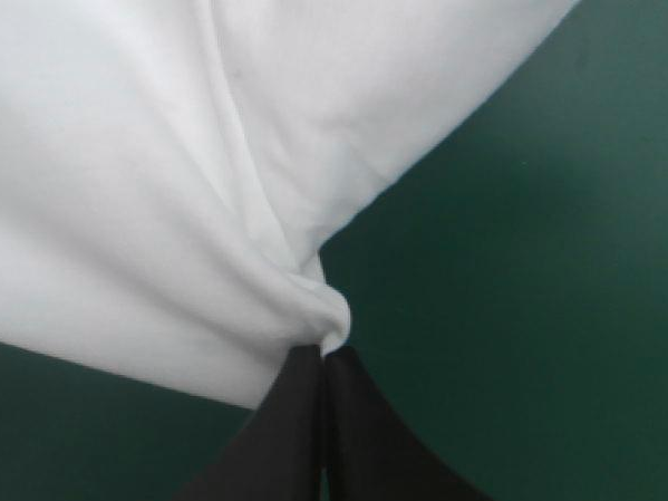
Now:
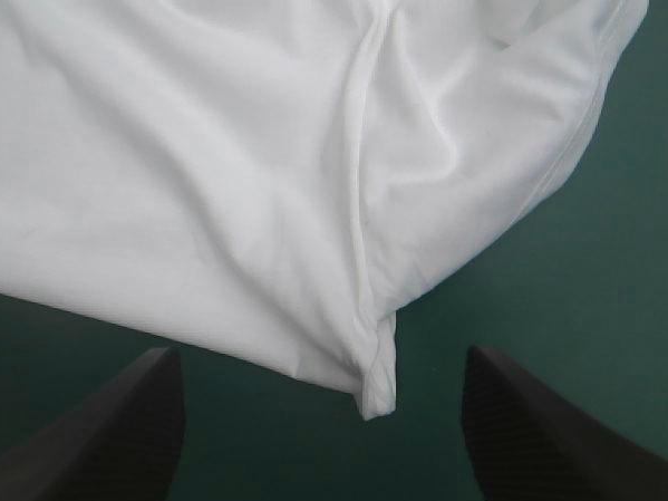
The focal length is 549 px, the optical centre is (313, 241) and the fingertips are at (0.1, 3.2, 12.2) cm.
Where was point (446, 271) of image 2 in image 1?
[422, 148]
